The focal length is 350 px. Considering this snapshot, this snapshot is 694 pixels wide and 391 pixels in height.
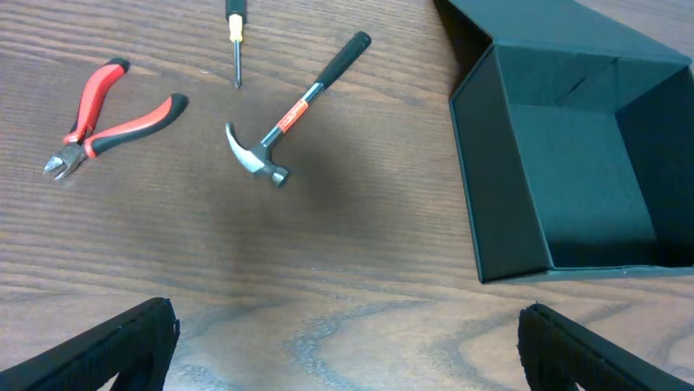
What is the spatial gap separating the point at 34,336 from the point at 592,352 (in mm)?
299

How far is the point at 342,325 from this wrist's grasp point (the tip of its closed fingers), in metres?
0.176

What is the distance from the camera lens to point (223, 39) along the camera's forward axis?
32.5 cm

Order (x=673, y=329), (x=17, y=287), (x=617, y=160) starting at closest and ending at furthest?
1. (x=17, y=287)
2. (x=673, y=329)
3. (x=617, y=160)

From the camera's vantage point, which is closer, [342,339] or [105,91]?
[342,339]

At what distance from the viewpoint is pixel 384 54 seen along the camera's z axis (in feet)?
1.163

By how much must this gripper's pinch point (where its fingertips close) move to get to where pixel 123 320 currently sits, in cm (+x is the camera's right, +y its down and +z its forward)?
(-4.9, -0.6, -1.9)

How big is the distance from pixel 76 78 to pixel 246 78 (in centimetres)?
13.5

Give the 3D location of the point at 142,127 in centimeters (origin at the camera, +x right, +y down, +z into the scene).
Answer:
(-16.0, -5.3, 27.1)

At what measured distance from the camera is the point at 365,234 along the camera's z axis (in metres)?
0.287

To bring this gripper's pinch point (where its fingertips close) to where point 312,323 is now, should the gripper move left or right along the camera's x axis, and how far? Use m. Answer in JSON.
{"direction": "left", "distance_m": 0.026}

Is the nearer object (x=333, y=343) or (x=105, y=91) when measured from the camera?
(x=333, y=343)

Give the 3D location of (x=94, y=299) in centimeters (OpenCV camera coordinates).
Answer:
(-17.3, 7.0, 23.6)

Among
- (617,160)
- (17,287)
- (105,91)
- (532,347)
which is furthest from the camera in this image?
(617,160)

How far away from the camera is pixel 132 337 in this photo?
77mm

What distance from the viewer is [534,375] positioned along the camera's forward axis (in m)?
0.089

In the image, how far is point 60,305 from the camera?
0.757 ft

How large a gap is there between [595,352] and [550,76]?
0.319 metres

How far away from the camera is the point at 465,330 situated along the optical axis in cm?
27.6

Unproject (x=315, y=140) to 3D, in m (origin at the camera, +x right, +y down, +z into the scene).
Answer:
(-0.030, -0.048, 0.307)

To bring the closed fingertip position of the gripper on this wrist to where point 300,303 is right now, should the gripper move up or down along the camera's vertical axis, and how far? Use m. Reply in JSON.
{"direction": "down", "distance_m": 0.046}

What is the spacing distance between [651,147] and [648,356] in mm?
195

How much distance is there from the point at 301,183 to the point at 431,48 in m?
0.206

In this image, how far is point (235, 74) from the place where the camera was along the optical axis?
31.3 centimetres

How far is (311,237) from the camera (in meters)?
0.278

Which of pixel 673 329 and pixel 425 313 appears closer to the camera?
pixel 425 313

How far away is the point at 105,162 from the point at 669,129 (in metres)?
0.491
